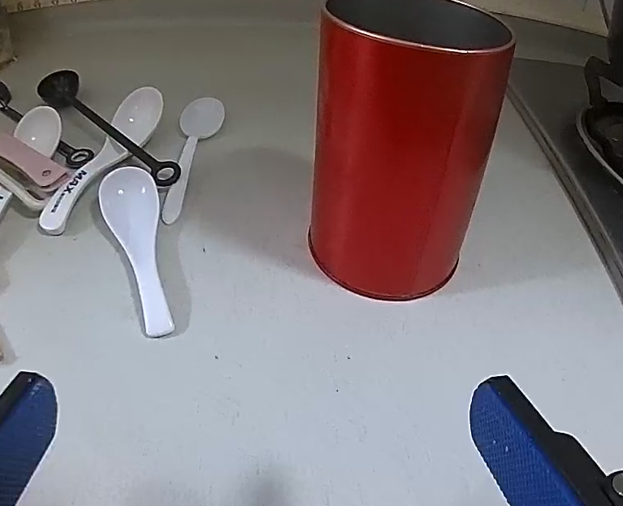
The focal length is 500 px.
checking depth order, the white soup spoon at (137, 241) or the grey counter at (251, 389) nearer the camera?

the grey counter

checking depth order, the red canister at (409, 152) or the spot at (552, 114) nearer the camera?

the red canister at (409, 152)

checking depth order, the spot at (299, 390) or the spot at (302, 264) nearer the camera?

the spot at (299, 390)

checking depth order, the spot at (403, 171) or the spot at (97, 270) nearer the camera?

the spot at (403, 171)

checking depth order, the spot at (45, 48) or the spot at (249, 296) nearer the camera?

the spot at (249, 296)

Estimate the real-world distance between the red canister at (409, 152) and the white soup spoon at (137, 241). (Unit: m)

roughly 0.157 m

